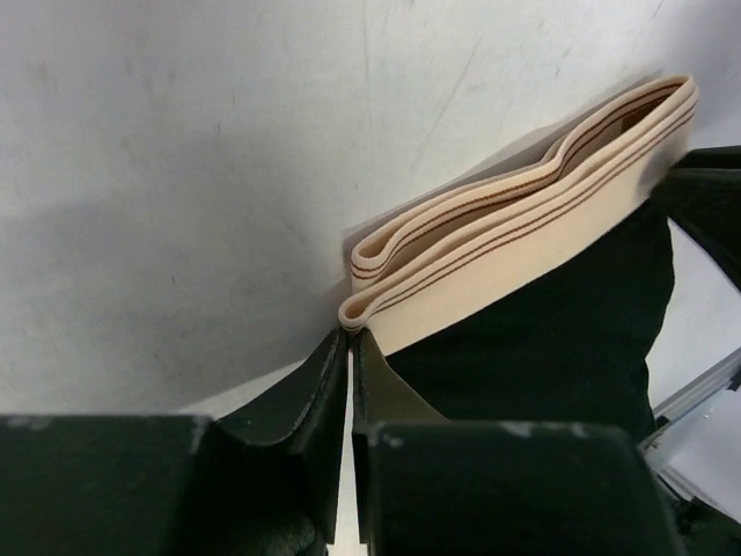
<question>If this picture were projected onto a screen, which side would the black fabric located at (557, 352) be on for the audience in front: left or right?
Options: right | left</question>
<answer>right</answer>
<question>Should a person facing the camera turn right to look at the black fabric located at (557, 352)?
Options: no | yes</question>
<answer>no</answer>
